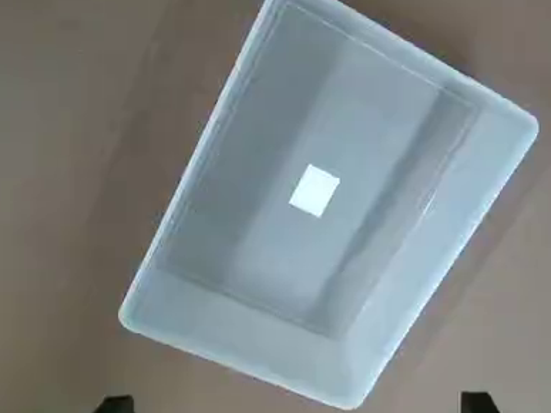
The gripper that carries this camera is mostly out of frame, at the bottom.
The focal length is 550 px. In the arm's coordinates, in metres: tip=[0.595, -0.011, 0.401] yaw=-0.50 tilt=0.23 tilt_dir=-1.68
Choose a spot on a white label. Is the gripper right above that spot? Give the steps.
White label: at (318, 185)
Where the gripper would land: (288, 126)
Error right in the picture: about 0.028 m
Error up in the picture: about -0.061 m
Picture right, in the arm's axes = (cos(yaw), sin(yaw)) = (cos(-0.50), sin(-0.50)) = (0.878, -0.479)
Picture up, in the arm's axes = (-sin(yaw), cos(yaw)) = (0.479, 0.878)
Move = error right * picture right + error up * picture up = 0.028 * (0.878, -0.479) + (-0.061) * (0.479, 0.878) = (-0.005, -0.067) m
Target = tip + move = (0.595, -0.011) + (-0.005, -0.067) = (0.590, -0.078) m
Length of the move = sqrt((-0.005)^2 + (-0.067)^2) = 0.067 m
Lined up (within 0.02 m)? 0.067 >= 0.02, so no
